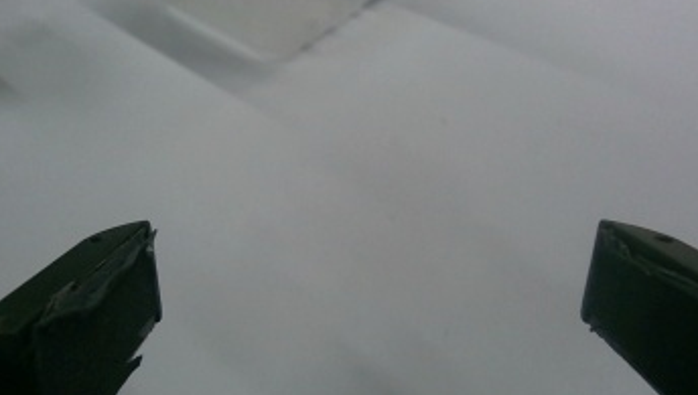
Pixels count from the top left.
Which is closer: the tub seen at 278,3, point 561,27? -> The tub seen at 278,3.
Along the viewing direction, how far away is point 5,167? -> Around 22.3 cm.
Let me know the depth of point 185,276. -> Around 19.0 cm.
